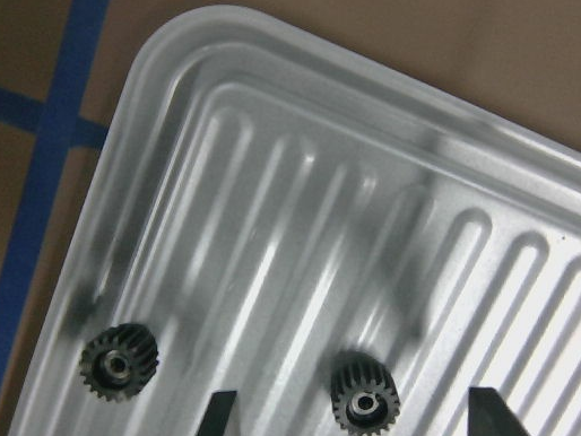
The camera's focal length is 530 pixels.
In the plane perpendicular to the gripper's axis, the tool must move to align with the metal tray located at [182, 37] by 2 inches to the left and 4 inches up.
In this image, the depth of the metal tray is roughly 6 inches.
